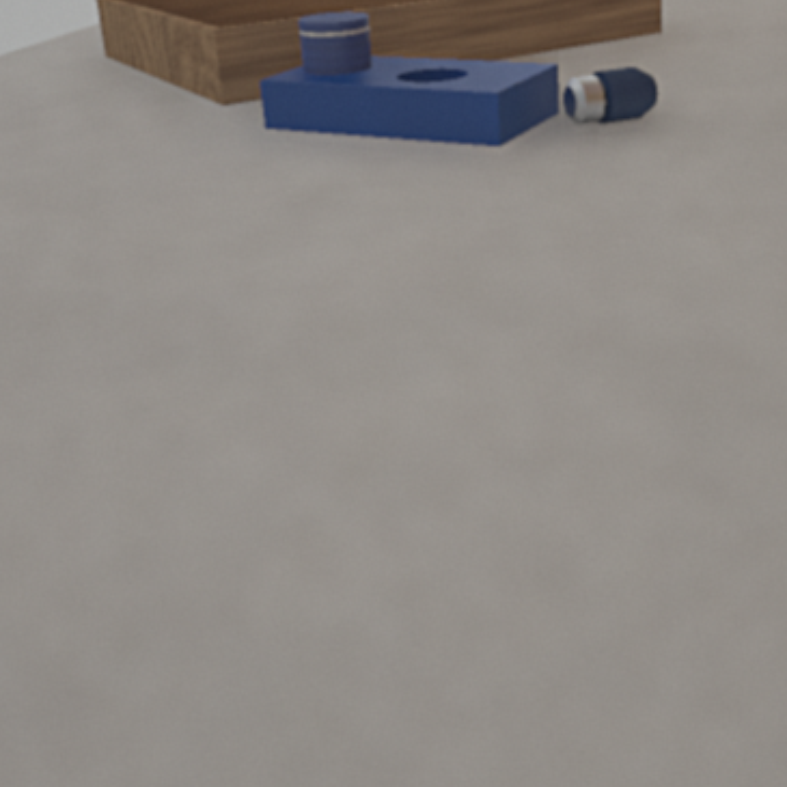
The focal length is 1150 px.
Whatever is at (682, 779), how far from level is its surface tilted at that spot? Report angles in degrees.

approx. 0 deg

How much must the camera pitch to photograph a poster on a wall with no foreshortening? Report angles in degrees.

approx. 26 deg

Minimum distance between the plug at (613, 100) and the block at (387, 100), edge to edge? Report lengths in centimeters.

approx. 1.0 cm

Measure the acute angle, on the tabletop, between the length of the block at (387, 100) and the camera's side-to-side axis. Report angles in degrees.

approx. 30 deg

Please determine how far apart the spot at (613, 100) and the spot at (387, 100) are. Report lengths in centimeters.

approx. 9.3 cm

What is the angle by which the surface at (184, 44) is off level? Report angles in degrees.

approx. 90 deg

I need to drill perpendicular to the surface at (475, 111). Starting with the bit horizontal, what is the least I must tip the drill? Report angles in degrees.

approx. 0 deg

